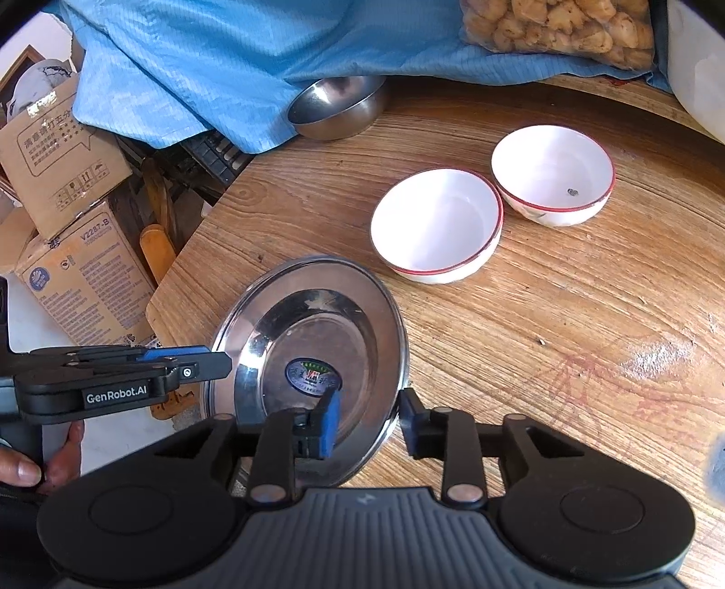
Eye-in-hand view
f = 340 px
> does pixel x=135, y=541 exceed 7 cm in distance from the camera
No
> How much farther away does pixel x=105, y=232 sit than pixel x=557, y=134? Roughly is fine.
Around 19 cm
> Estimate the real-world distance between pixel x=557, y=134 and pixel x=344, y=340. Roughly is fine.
Around 20 cm
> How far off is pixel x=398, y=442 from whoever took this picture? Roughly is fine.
Around 18 cm
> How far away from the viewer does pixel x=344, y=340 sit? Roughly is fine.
Around 20 cm
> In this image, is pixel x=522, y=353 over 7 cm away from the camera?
Yes
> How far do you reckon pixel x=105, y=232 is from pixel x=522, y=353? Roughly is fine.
Around 54 cm
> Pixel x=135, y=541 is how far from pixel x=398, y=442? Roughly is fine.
Around 16 cm
